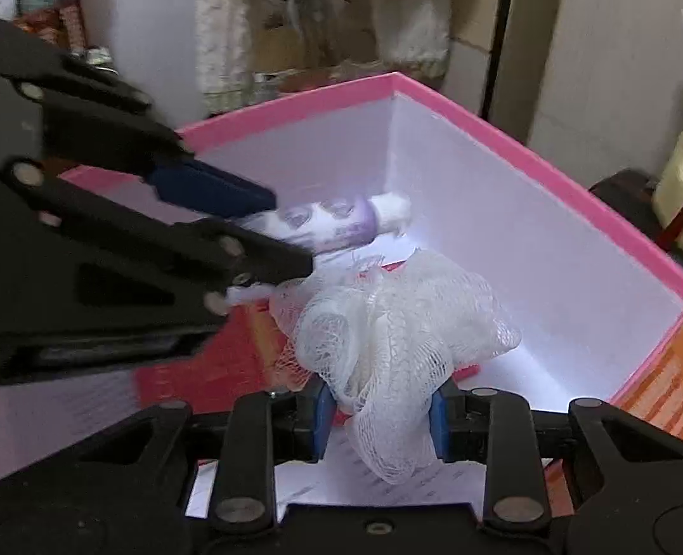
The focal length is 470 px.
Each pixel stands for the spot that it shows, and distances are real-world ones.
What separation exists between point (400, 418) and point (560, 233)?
0.13 meters

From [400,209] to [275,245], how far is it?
0.07 m

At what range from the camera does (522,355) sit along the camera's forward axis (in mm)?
248

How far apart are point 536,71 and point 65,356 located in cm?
103.0

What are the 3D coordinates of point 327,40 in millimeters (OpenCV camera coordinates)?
(-51, -700, 1285)

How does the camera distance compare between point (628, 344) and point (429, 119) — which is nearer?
point (628, 344)

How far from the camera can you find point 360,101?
0.26 m

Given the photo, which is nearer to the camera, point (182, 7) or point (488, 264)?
point (488, 264)

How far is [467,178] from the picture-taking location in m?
0.24

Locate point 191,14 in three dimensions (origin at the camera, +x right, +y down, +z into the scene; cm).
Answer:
(-46.5, -78.3, 122.2)

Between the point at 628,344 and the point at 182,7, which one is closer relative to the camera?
the point at 628,344

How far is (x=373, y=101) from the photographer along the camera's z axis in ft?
0.86

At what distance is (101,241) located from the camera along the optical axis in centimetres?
10.0

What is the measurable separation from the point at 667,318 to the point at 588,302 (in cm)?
4.5

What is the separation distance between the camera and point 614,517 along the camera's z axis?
50 millimetres

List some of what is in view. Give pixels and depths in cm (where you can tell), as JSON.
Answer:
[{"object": "tube", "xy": [339, 220], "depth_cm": 18.1}, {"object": "white mesh bath sponge", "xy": [396, 328]}]

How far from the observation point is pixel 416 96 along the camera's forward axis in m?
0.25

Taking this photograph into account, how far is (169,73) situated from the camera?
4.299 feet
